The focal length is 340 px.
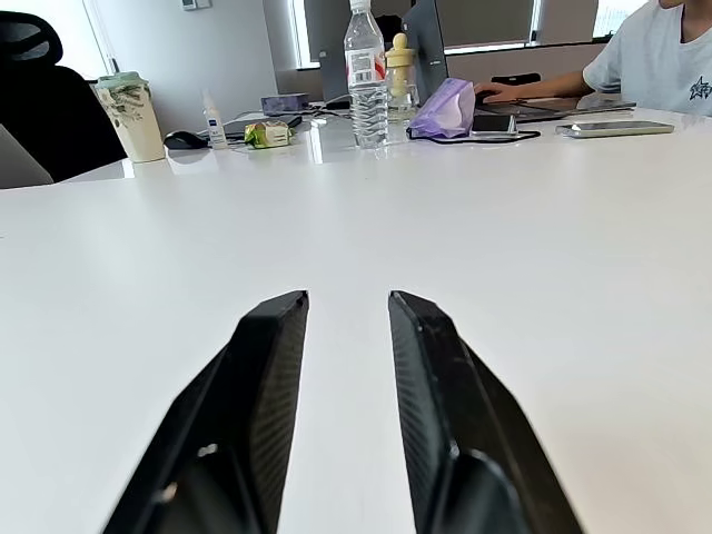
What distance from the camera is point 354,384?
0.16 meters

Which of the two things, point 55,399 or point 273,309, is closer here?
point 273,309

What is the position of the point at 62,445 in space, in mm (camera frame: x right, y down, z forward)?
(-135, 72, 151)

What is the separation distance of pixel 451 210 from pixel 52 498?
344mm

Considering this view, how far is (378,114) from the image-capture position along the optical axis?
61.4 cm

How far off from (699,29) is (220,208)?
1127 millimetres

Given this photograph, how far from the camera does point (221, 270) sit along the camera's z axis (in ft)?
0.91

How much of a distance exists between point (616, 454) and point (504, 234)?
19.9cm

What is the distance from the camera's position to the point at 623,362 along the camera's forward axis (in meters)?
0.16

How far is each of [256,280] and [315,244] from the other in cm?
6.9

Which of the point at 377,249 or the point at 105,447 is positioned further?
the point at 377,249

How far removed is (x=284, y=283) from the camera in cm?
25.3

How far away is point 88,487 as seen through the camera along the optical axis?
13.4 cm

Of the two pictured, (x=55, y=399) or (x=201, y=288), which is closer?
(x=55, y=399)

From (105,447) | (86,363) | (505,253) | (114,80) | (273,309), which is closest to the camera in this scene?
(273,309)

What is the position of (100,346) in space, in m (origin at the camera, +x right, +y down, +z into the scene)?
(-0.161, 0.037, 0.209)

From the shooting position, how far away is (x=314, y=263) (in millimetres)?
276

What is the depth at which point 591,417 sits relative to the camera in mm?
140

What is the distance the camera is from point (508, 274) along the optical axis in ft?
0.78

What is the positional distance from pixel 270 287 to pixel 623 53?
1.18 m

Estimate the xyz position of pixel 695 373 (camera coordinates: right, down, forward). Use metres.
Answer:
(0.156, 0.040, 0.154)

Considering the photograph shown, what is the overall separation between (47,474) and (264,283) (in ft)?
0.50

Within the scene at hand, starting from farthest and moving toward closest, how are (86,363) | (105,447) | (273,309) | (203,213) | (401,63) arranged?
(401,63)
(203,213)
(86,363)
(105,447)
(273,309)
